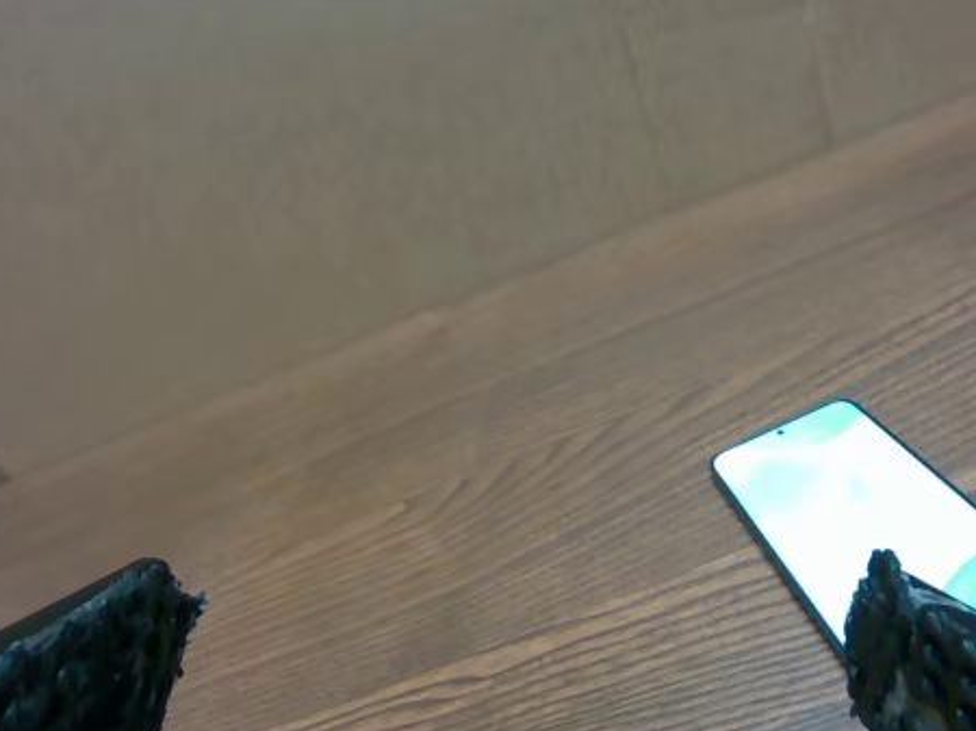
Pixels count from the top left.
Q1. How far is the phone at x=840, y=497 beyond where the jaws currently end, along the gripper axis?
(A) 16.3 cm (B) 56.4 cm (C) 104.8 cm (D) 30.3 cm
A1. (A) 16.3 cm

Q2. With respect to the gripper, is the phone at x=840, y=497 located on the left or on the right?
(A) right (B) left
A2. (A) right

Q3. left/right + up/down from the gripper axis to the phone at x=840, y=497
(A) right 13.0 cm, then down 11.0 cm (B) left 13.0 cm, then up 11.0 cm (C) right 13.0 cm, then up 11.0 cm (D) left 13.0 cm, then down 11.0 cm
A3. (A) right 13.0 cm, then down 11.0 cm

